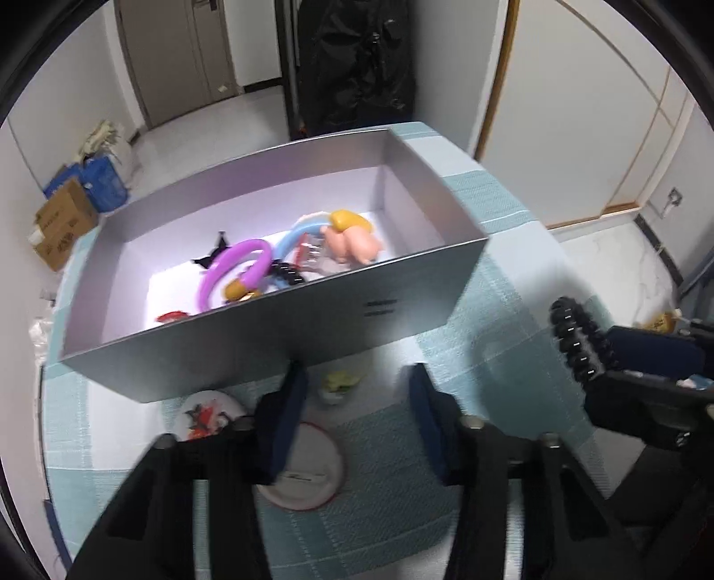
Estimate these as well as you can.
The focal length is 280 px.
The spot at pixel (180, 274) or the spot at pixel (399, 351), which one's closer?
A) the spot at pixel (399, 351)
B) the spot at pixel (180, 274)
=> A)
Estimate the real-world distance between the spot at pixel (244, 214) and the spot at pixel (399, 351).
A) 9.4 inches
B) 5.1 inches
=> B)
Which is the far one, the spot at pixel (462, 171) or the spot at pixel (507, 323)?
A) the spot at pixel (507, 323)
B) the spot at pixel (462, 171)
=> B)
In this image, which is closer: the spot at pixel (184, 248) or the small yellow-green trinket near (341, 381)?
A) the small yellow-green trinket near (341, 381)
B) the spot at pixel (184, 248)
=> A)
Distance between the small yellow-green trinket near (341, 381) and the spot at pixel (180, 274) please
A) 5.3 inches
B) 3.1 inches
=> A)
